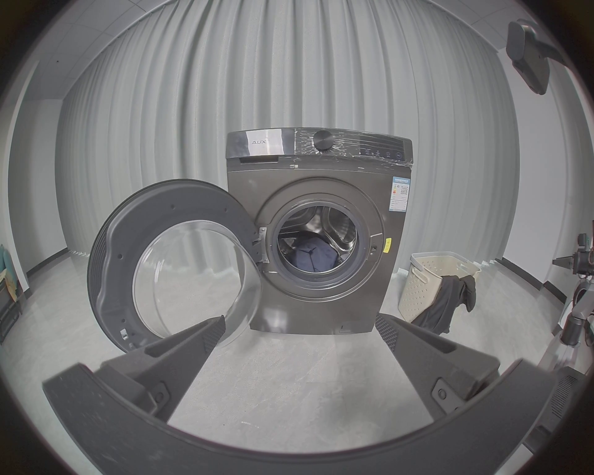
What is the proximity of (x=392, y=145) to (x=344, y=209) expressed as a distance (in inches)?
10.03

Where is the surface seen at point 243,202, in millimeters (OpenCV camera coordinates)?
(-171, -111, 495)

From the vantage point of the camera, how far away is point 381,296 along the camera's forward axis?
59.4 centimetres

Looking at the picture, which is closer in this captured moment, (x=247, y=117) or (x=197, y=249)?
(x=247, y=117)

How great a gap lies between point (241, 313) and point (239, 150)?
1.542ft

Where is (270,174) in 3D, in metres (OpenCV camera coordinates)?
(-0.078, -0.185, 0.460)

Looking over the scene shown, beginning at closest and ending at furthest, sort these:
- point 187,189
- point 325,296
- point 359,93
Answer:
point 187,189
point 325,296
point 359,93

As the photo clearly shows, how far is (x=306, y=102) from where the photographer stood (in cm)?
82.5

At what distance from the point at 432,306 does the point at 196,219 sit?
89.6cm

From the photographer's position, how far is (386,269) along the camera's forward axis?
550mm

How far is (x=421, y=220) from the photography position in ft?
3.359

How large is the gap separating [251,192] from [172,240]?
0.920 feet

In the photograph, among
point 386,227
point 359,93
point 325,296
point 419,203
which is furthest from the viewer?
point 419,203

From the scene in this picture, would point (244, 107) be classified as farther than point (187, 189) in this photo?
Yes

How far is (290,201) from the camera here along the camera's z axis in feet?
1.629

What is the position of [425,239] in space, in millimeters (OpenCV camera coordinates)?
(1063, 26, 1110)

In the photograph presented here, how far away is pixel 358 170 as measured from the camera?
43.9 centimetres

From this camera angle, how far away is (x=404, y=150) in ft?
1.326

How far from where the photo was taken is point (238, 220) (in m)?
0.410

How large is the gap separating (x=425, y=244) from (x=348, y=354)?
109.2 centimetres

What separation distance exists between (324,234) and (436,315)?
661mm

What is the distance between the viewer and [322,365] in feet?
1.812
